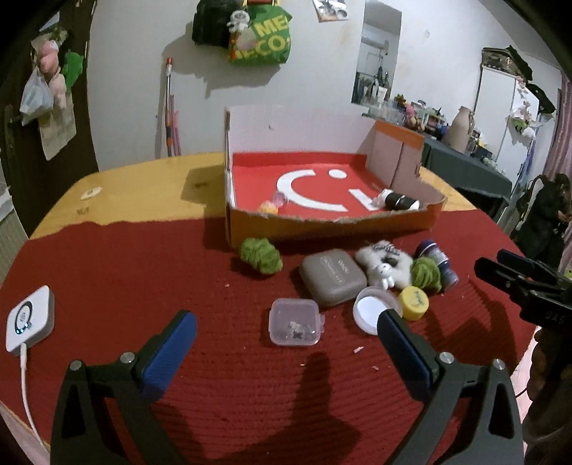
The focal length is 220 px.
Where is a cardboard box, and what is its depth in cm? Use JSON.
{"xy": [300, 142], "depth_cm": 35.0}
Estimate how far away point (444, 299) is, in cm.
17.7
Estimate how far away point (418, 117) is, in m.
1.058
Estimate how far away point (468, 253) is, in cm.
23.8
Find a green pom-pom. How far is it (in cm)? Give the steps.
Position in the image: (257, 252)
Opposite edges: (243, 242), (282, 267)
Apparent size = sqrt((282 - 243)**2 + (267 - 242)**2) = 46 px
True size ~ 3.9 cm
Distance = focal length * true size / apparent size = 220 * 3.9 / 46 = 18.7 cm
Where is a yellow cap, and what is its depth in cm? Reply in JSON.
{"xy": [414, 300], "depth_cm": 16.1}
